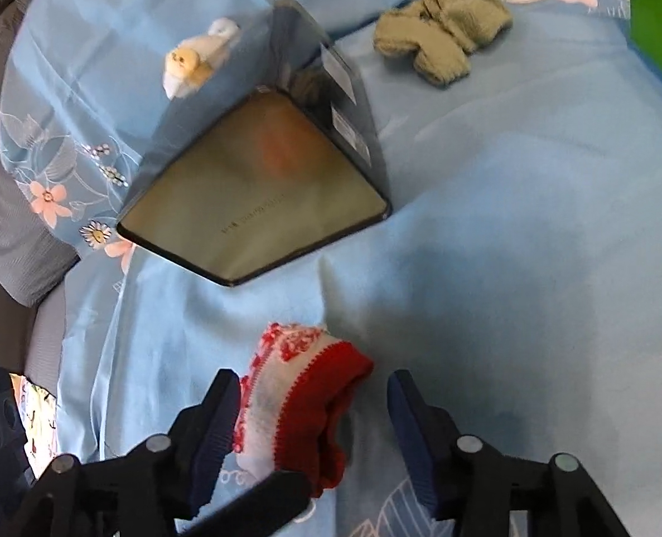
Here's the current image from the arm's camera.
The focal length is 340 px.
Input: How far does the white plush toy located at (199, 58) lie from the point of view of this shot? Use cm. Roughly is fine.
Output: Close to 21 centimetres.
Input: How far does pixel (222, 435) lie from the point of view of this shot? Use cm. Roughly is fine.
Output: Close to 9 centimetres.
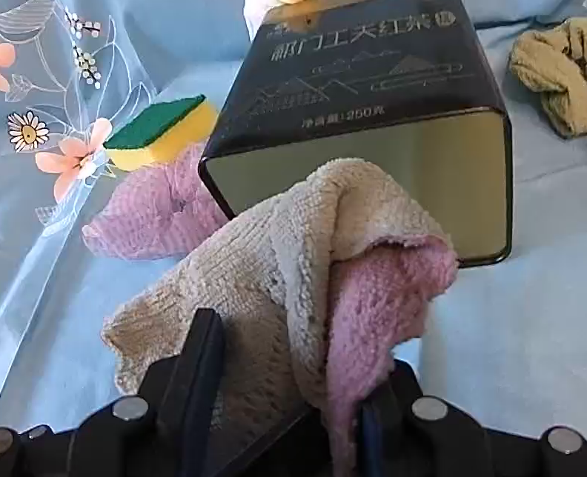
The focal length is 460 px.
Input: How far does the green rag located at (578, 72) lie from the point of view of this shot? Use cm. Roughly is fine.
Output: Close to 21 centimetres.
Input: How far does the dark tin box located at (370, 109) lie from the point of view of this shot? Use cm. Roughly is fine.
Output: Close to 16 centimetres.
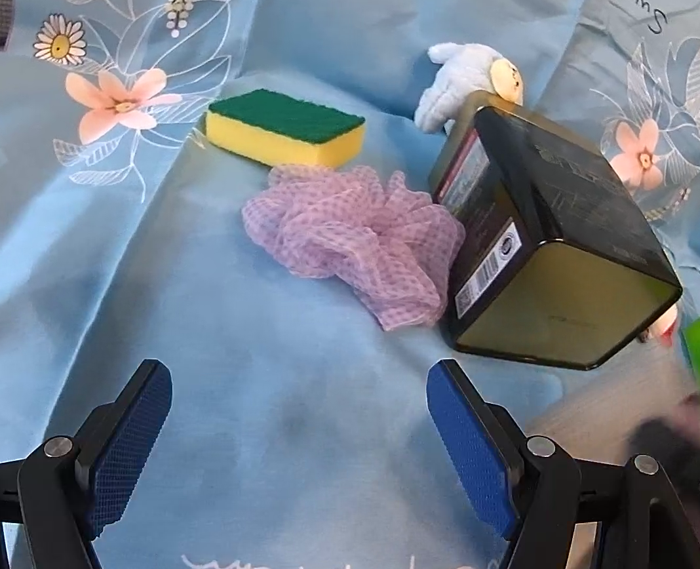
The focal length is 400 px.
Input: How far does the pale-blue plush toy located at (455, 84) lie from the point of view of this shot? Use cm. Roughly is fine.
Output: Close to 24 centimetres.
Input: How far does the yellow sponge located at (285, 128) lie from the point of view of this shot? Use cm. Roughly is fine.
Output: Close to 23 centimetres.
